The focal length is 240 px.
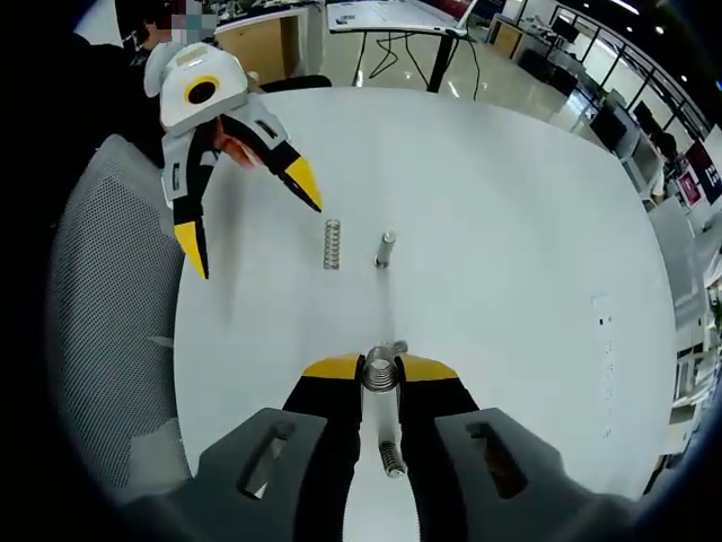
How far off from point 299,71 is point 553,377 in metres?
2.167

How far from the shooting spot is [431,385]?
3.09 inches

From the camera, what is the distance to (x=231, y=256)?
0.243 meters

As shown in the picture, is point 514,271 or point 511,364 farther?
point 514,271

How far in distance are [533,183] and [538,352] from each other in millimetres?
293

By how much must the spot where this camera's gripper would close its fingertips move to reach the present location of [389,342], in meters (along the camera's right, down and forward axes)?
(0.015, 0.017, 0.097)

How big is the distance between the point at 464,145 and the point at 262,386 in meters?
0.447

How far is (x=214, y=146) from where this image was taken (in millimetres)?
187

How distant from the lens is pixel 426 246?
0.896 ft

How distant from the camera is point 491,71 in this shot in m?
1.929

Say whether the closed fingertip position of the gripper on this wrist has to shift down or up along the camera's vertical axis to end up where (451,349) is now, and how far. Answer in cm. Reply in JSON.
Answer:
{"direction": "down", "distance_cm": 2.9}

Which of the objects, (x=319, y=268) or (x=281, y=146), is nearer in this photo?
(x=281, y=146)

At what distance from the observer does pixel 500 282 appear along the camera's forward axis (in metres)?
0.263

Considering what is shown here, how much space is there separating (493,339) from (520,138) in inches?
16.65

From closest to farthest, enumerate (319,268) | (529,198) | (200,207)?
1. (200,207)
2. (319,268)
3. (529,198)

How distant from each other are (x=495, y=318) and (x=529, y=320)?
5.6cm

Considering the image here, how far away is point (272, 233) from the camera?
26.1 cm

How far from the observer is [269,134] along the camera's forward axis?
0.168 metres

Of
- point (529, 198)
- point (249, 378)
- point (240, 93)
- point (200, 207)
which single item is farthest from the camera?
point (529, 198)

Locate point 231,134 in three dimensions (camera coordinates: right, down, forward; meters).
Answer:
(-0.125, -0.114, 0.168)

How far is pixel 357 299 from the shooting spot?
238 mm

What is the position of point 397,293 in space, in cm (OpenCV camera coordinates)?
(2.8, 3.3, 24.5)

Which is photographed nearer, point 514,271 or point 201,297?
point 201,297

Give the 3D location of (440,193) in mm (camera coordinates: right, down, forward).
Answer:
(96, -92, 309)

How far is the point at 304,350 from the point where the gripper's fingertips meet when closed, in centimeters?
11.0

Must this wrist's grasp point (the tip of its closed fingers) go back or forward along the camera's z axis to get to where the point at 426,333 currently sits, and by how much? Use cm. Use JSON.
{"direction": "forward", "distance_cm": 10.4}

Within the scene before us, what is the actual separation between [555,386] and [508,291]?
152 mm
